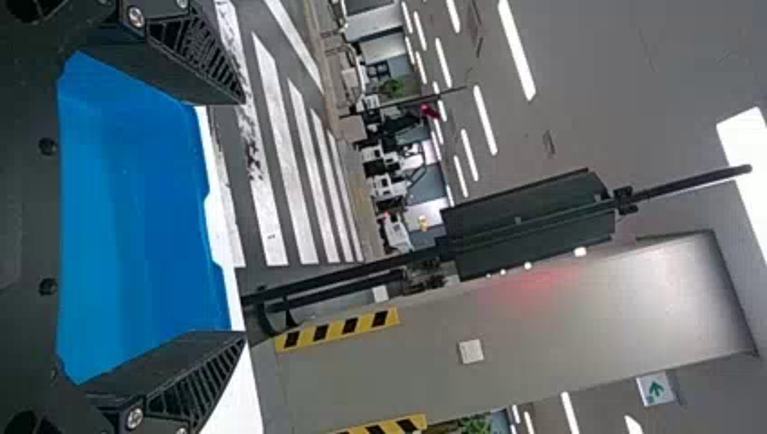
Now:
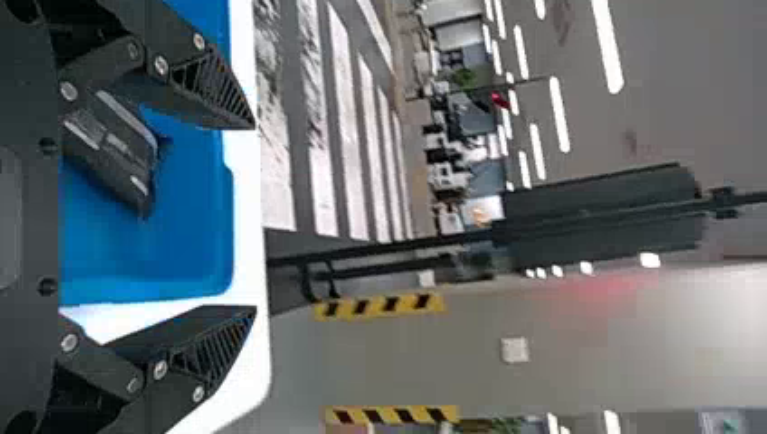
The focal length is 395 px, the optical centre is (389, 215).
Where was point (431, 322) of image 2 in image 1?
[390, 338]
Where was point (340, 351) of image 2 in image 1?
[306, 380]
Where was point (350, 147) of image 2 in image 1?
[289, 173]
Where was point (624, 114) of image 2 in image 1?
[542, 118]
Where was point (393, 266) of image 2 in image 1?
[347, 288]
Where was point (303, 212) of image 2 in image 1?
[251, 247]
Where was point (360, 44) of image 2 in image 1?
[287, 67]
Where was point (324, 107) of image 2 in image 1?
[260, 137]
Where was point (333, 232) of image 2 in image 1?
[284, 261]
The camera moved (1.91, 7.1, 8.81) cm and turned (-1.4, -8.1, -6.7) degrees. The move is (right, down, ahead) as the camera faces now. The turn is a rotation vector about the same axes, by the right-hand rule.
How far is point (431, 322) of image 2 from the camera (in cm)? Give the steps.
Match in image 1: (390, 338)
Lens distortion: small
Corrected for the turn = (390, 338) rotated by (1.4, 8.1, 6.7) degrees = (432, 331)
Disparity in y = 331 - 322 = 9 px, too small to triangulate
Depth by eye: about 230.1 cm
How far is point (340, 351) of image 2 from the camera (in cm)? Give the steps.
Match in image 1: (306, 380)
Lens distortion: small
Corrected for the turn = (306, 380) rotated by (1.4, 8.1, 6.7) degrees = (346, 358)
Disparity in y = 358 - 351 = 7 px, too small to triangulate
Depth by eye: about 240.3 cm
